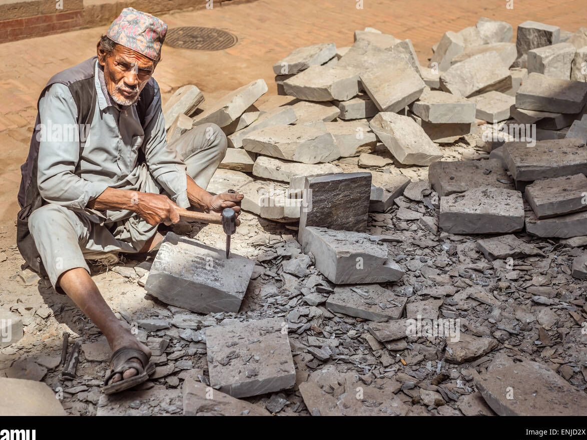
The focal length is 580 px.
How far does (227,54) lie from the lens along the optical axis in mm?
7563

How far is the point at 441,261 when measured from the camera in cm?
386

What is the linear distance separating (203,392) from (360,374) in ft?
2.64

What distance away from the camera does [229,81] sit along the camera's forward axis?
22.4 feet

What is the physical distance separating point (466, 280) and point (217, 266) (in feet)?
5.10

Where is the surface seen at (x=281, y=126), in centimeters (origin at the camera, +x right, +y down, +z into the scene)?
(-10, -77, 484)

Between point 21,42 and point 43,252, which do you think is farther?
point 21,42

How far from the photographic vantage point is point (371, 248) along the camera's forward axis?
3493mm

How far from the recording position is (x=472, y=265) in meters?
3.82

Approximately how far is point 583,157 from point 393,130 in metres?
1.48

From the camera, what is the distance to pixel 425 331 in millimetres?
3204

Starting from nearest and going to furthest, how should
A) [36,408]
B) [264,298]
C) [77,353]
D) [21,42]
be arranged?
[36,408]
[77,353]
[264,298]
[21,42]

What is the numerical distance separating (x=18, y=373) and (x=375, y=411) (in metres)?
1.73

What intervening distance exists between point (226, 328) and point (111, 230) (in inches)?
43.2

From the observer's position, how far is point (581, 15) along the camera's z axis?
969cm

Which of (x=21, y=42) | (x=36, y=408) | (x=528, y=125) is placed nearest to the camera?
(x=36, y=408)

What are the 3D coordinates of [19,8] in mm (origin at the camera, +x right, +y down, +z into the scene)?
(-3272, -2527, 6929)

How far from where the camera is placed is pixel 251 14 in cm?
902

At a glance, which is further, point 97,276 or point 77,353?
point 97,276

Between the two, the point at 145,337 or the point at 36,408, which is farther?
the point at 145,337

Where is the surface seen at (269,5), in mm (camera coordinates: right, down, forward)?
(-391, -3486, 9462)

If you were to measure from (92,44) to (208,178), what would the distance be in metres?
4.08

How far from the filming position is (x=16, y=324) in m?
2.99
